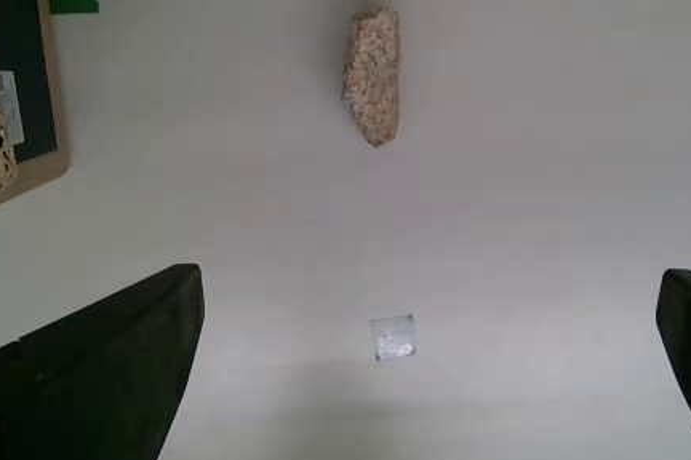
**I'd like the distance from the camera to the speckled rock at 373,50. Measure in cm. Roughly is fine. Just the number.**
29

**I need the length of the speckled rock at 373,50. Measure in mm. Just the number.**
65

